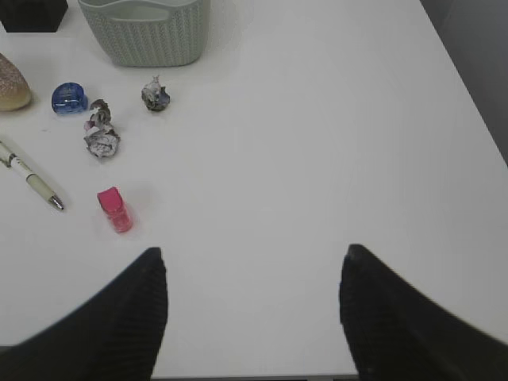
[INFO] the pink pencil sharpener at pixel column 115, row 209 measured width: 18mm
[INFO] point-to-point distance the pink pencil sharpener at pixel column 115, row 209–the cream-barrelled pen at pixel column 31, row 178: 116mm
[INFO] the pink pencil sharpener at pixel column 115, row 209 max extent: 43mm
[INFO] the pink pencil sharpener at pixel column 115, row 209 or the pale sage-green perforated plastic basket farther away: the pale sage-green perforated plastic basket
